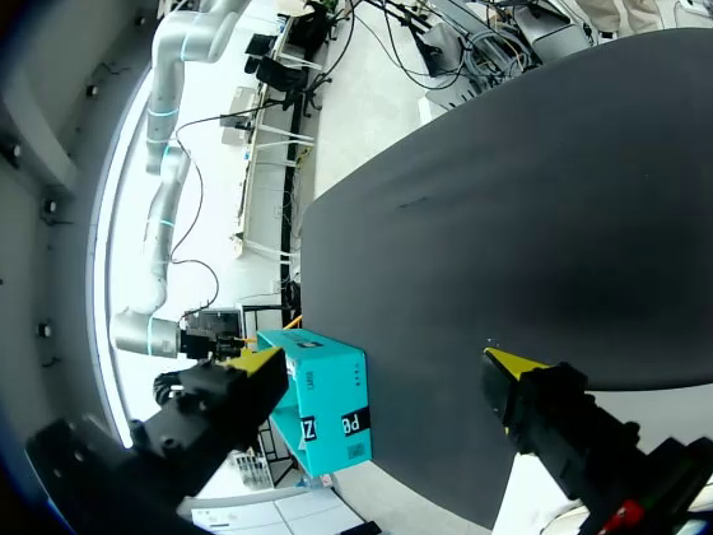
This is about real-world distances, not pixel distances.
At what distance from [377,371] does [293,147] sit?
3.743 meters

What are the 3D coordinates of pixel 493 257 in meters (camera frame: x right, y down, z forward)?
(0.171, -0.011, 0.305)

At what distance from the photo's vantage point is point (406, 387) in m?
0.437

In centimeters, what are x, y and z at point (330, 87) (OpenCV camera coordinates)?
(-37.0, -219.9, 275.2)

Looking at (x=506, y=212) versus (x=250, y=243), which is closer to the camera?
(x=506, y=212)

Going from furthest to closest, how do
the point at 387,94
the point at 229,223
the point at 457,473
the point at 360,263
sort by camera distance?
1. the point at 229,223
2. the point at 387,94
3. the point at 360,263
4. the point at 457,473

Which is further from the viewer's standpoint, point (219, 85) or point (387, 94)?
point (219, 85)

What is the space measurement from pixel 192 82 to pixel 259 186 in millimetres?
2163

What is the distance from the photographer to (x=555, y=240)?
0.232m

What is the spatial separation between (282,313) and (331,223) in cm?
277.3

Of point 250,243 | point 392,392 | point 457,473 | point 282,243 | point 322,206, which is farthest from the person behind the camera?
point 282,243

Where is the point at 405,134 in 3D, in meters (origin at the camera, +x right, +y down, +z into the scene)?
(0.307, -0.867, 1.575)

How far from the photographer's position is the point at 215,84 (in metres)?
2.954

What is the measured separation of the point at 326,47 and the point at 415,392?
14.511ft

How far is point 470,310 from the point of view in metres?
0.335

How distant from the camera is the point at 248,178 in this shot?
270.8 centimetres

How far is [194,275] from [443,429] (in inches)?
125.76

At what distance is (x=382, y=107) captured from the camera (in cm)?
180.6

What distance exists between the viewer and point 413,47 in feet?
4.879

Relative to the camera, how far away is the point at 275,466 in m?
2.949

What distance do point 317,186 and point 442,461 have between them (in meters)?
2.761

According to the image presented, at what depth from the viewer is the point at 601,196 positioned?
0.594ft
